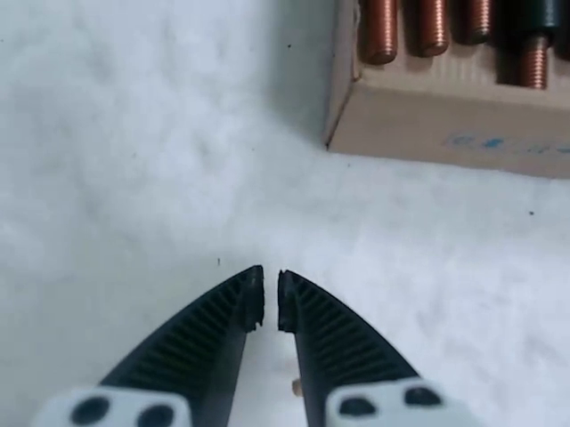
Is the spot at pixel <320, 115> nearer the camera than the spot at pixel <475, 111>, or is it the reverse? Answer in JSON.
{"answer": "spot at pixel <475, 111>"}

how far is the spot at pixel <31, 132> from the spot at pixel <475, 111> in real life
(Unit: centimeters) Answer in JSON.
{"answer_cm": 16.4}

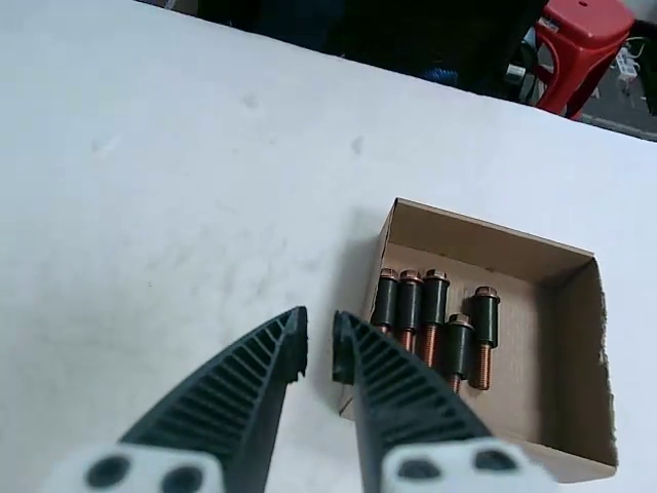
Is the spot at pixel <307, 219> nearer the camera than the spot at pixel <351, 472>, or is it the reverse? Answer in JSON.
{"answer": "spot at pixel <351, 472>"}

how far is the spot at pixel <632, 213> from the spot at pixel <14, 155> in real life
(Unit: centimeters) Answer in JSON.
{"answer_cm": 52.4}

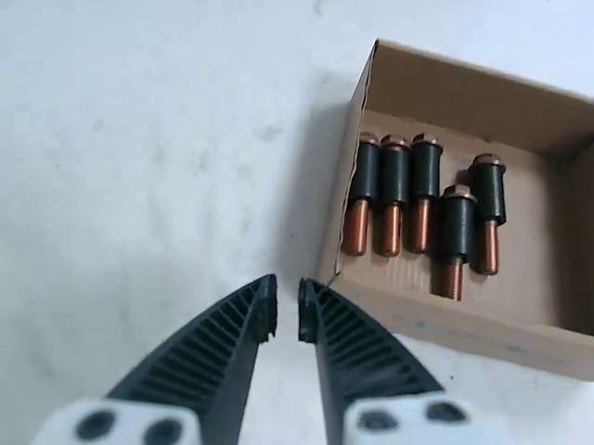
Is the spot at pixel <337, 37> nearer the camera than the spot at pixel <281, 171>, or is it the reverse? Answer in JSON.
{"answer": "spot at pixel <281, 171>"}

how far is the spot at pixel <19, 357> from the spot at pixel <124, 267> in real life
(Unit: centimeters) Answer in JSON.
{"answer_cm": 5.5}

